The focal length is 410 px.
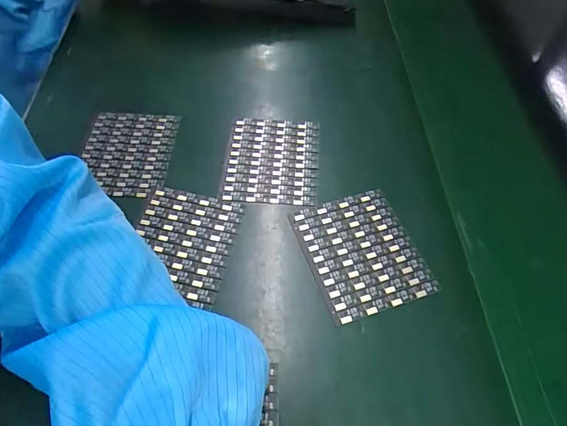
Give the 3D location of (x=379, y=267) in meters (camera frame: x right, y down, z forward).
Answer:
(0.074, 0.042, 0.319)

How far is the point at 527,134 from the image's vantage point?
1110mm

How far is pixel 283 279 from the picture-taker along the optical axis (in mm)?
310

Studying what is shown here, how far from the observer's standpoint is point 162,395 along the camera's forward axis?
20.2cm

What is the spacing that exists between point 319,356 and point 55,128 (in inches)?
14.74

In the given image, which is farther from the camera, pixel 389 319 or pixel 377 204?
pixel 377 204

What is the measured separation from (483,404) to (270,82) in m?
0.402

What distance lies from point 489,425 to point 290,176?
0.233 metres

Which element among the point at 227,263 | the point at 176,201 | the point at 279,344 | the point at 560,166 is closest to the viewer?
the point at 279,344

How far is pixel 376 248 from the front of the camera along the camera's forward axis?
1.075 feet

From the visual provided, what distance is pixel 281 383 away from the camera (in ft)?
0.886

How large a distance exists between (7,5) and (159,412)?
485 millimetres

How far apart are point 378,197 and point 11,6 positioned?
1.505 ft

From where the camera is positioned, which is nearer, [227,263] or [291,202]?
[227,263]

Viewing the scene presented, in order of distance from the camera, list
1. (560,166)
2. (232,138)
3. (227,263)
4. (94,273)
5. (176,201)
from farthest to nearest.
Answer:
1. (560,166)
2. (232,138)
3. (176,201)
4. (227,263)
5. (94,273)

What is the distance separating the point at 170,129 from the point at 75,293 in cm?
20.2

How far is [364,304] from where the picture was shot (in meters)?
0.301

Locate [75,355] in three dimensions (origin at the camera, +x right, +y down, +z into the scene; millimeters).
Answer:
(-110, 75, 214)

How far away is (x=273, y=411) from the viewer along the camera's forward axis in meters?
0.259

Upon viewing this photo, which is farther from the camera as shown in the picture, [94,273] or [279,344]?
[279,344]

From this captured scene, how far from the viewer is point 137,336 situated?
214mm

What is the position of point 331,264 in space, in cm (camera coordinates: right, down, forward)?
(3.7, 4.0, 31.9)

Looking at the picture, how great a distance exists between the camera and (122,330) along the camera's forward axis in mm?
216
